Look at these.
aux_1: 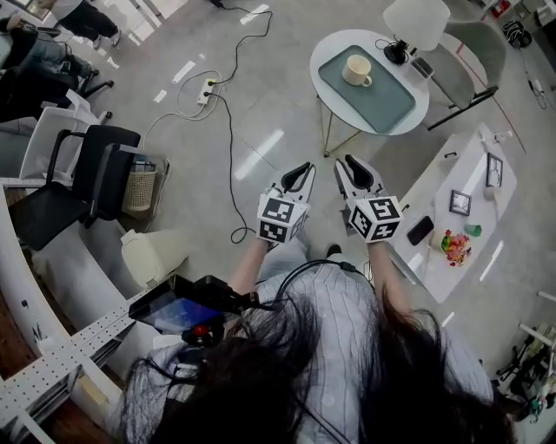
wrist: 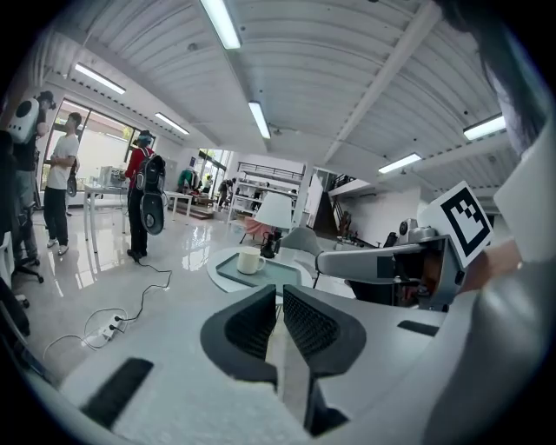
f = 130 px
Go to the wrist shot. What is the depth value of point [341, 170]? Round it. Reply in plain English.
Estimated at 13 ft.

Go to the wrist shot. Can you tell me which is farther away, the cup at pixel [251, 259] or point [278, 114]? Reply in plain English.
Point [278, 114] is farther.

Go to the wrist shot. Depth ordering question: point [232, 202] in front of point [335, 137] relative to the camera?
no

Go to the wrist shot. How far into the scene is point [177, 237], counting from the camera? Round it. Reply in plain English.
I'd estimate 7 ft.

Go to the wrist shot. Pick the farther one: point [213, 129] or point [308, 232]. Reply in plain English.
Point [213, 129] sits farther back.

